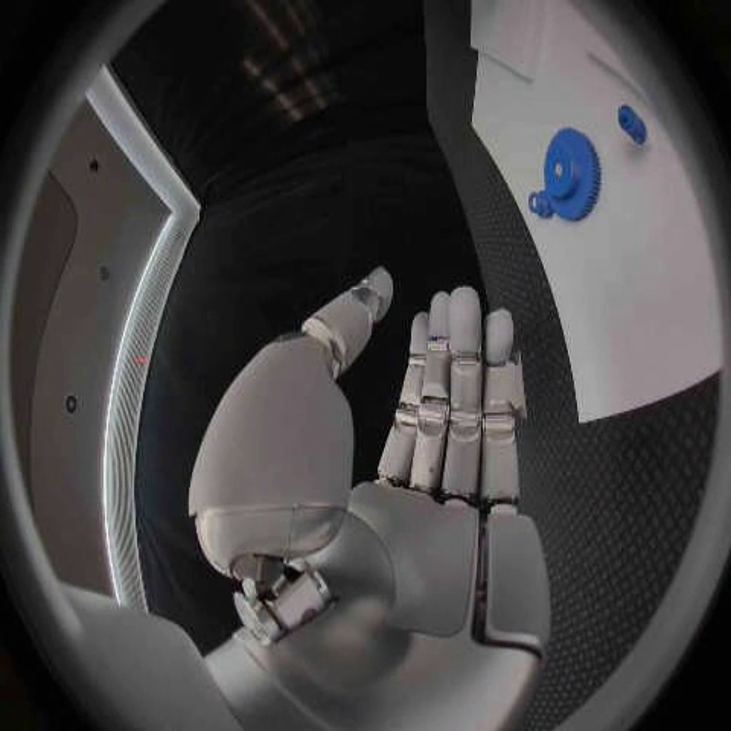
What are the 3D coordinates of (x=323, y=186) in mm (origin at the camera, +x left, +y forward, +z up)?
(218, 847, 698)

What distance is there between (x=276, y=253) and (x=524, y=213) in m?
0.89

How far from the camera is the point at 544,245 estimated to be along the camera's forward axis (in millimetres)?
151

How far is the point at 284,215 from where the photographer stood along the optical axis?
2.810 ft

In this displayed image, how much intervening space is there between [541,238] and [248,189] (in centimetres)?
146.5

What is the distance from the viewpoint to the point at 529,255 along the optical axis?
182 millimetres

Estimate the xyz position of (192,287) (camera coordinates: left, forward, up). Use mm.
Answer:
(992, 877, 355)

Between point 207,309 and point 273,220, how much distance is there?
0.48m

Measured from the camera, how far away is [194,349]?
77.5 cm

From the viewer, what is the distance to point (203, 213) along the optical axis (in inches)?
40.57

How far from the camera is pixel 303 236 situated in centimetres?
79.6

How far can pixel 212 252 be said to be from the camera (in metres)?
0.91

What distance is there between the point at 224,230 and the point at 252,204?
202 millimetres

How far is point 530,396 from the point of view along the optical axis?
0.20 metres

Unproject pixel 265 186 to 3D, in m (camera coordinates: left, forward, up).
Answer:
(0.606, 0.952, 0.847)

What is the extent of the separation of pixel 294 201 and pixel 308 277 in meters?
0.43

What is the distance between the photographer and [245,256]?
83.6cm
